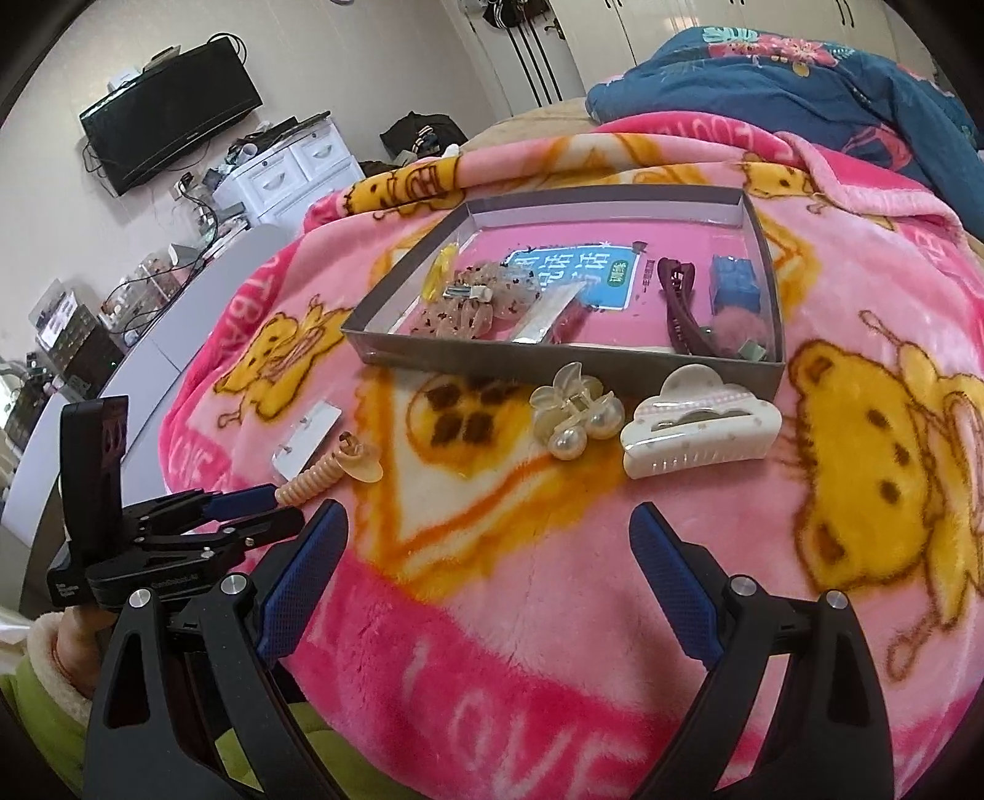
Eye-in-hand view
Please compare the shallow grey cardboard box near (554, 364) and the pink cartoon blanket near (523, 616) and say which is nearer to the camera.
the pink cartoon blanket
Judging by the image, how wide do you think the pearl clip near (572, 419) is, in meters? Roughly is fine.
roughly 0.04 meters
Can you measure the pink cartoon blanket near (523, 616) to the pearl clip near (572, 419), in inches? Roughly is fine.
roughly 4 inches
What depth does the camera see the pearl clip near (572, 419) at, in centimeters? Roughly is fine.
roughly 18 centimeters
